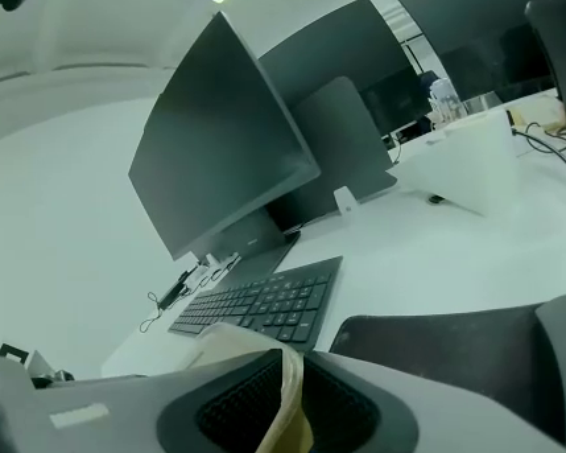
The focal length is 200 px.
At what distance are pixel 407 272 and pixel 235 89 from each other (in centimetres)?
32.9

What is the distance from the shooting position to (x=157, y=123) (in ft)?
1.26

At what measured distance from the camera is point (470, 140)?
0.15m

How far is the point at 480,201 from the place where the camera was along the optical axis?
16.4cm

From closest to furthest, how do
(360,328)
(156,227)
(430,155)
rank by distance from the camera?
1. (360,328)
2. (430,155)
3. (156,227)

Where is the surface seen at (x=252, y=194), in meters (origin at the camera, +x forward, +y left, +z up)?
(0.326, 0.049, 0.052)

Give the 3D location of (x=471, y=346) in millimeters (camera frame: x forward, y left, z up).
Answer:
(76, -113, -68)

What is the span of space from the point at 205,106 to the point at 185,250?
35.7 centimetres

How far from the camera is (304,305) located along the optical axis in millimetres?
196

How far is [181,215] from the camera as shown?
458 millimetres

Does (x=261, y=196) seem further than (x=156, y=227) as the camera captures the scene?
No

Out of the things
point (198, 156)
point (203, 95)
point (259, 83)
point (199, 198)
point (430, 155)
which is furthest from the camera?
point (199, 198)

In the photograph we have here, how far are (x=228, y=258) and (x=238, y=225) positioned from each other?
0.27 metres

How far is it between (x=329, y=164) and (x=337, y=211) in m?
0.12

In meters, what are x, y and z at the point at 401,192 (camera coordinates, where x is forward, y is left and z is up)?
(0.354, -0.229, 0.073)

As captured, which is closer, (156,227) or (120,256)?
(156,227)

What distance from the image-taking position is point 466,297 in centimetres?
10.8

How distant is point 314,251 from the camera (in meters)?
0.35

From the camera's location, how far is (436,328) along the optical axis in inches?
4.04

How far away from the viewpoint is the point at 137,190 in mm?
541

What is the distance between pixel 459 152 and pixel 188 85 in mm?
418

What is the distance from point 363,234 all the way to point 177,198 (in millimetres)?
404

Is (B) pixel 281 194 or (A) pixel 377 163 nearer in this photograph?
(B) pixel 281 194
